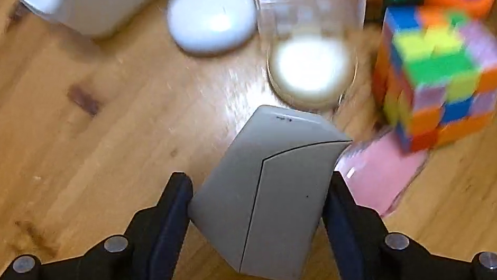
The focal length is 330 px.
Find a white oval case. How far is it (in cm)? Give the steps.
Location: (212, 18)
Endpoints: (167, 26), (255, 4)
Size in the image = sqrt((255 - 167)^2 + (26 - 4)^2) = 91 px
Physical size: about 5.4 cm
Depth = focal length * physical size / size in the image = 330 * 5.4 / 91 = 19.6 cm
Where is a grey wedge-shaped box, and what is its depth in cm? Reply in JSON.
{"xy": [269, 193], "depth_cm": 10.4}
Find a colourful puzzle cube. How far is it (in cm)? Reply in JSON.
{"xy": [438, 77], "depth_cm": 13.9}
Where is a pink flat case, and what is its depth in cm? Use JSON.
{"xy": [383, 172], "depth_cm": 17.2}
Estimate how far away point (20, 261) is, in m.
0.061
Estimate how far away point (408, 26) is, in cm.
15.3
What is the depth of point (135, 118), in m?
0.187
